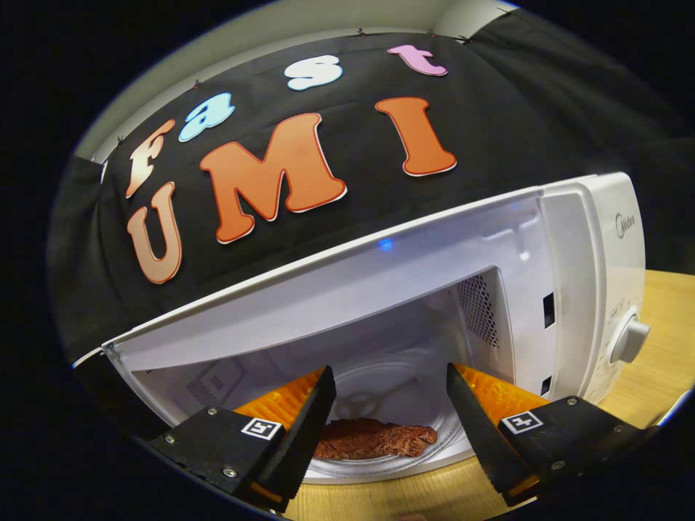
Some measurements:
Tell me the distance from the viewpoint to the spot at column 489, row 162.
A) 76.8 centimetres
B) 170.9 centimetres
C) 51.5 centimetres
D) 114.6 centimetres
C
What distance is the spot at column 292, row 202 from the camera at?
A) 95.0 centimetres
B) 53.8 centimetres
B
how far away is the spot at column 398, row 294 from the camera in this shot
A) 9.3 centimetres
B) 15.5 centimetres
A
How much is the distance from the spot at column 481, row 181 to the spot at column 292, row 202?
A) 50.0 centimetres
B) 88.1 centimetres
A
Can you tell how far the spot at column 198, row 185 is from the camera?
A) 11.6 centimetres
B) 19.5 centimetres
C) 54.9 centimetres
D) 32.7 centimetres
C
How far does the camera sit from the spot at column 274, row 111?
A) 25.7 centimetres
B) 52.7 centimetres
B
